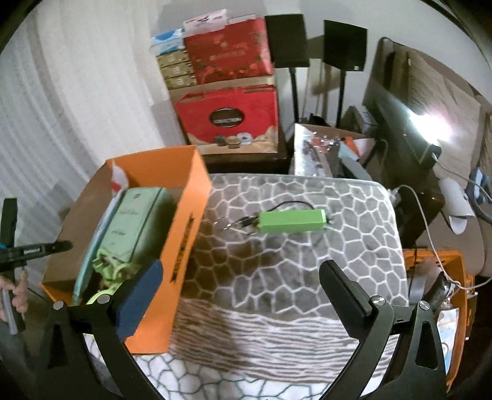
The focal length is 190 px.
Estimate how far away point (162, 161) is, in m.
0.32
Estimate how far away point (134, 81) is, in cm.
39.1
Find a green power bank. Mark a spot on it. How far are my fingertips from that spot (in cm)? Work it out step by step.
Where the fingertips would meet: pixel (243, 256), depth ≈ 12.9 cm
Green power bank: pixel (289, 221), depth ≈ 25.9 cm
Ahead = object depth − fingertip depth = 25.9 − 12.9 = 13.0 cm
Right of the fingertips ≈ 6.6 cm
Down from the fingertips ≈ -1.2 cm
Straight-line distance = √(ahead² + right² + down²) = √(13.0² + 6.6² + (-1.2)²) = 14.6 cm
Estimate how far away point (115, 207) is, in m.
0.25
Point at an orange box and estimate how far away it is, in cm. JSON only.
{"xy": [178, 170], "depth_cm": 32.5}
